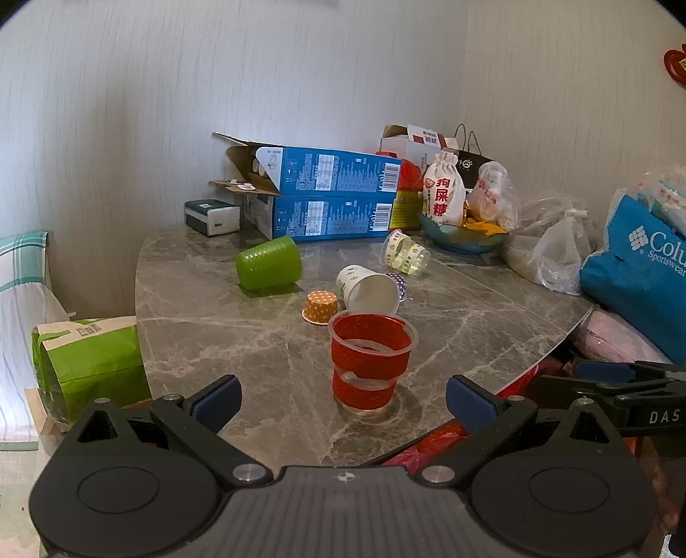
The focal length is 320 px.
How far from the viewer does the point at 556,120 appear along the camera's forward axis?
77.7cm

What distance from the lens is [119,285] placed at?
0.71 meters

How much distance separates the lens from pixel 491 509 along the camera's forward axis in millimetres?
45

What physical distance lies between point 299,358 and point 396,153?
833 mm

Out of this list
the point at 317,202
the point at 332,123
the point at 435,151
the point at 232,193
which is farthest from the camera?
the point at 435,151

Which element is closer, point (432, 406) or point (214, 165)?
point (432, 406)

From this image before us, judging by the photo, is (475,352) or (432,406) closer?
(432,406)

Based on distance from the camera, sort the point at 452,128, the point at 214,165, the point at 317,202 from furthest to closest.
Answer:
the point at 452,128 > the point at 214,165 > the point at 317,202

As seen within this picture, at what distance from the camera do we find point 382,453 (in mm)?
240

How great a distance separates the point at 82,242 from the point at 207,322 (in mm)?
574

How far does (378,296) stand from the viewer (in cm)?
39.5

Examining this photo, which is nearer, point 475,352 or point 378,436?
point 378,436

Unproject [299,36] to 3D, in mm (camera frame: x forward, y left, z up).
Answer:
(667, 124, 754)

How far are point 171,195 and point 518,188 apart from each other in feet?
3.69

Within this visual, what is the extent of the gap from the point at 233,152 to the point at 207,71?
246mm

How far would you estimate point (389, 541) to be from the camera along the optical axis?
0.04 m

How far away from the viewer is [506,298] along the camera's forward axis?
543 millimetres

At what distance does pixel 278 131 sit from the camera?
31.07 inches

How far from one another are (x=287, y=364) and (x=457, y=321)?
0.26m

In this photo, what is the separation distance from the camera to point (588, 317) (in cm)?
57.5

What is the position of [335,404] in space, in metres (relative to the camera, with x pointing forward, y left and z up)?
(0.284, 0.007, -0.094)

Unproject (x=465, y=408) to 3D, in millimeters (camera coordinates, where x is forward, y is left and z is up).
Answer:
(116, -49, -42)
